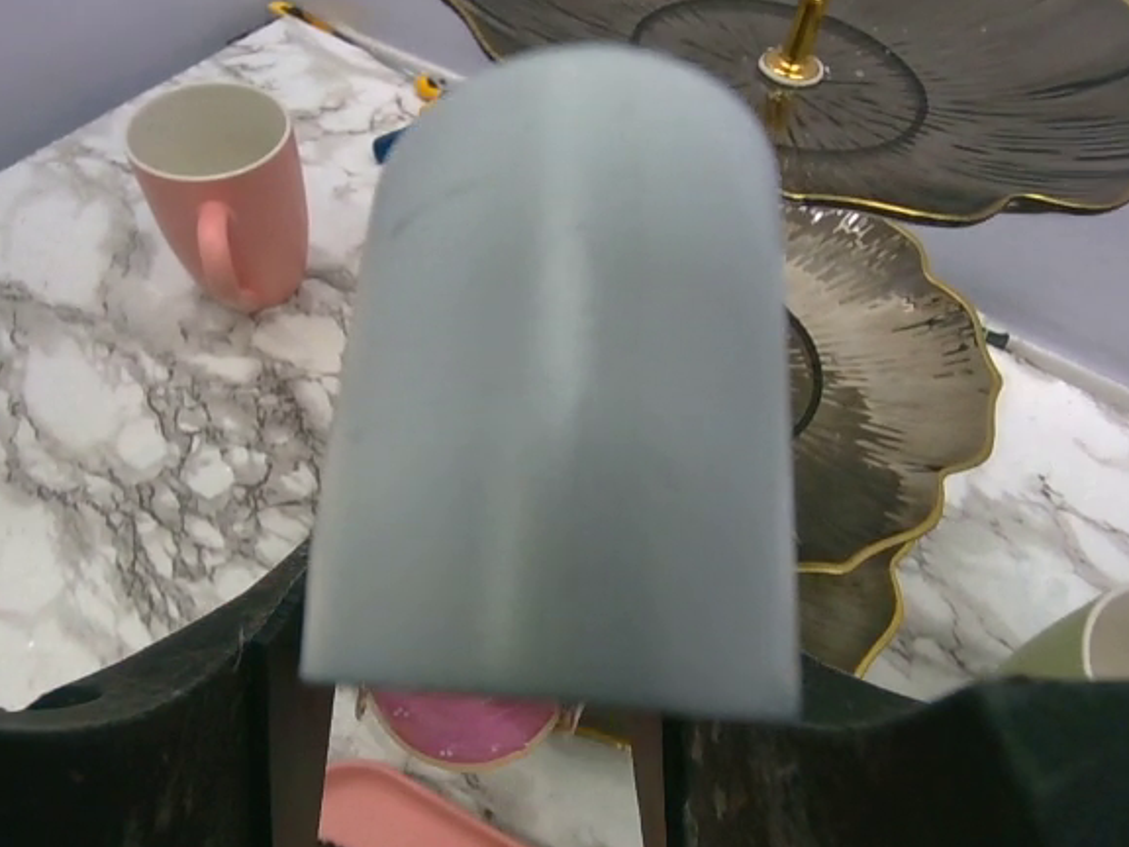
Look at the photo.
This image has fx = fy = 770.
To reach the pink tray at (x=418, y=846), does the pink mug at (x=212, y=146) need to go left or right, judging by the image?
Right.
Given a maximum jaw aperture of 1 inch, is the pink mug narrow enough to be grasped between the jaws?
No.
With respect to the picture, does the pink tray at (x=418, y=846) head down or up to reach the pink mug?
Up.
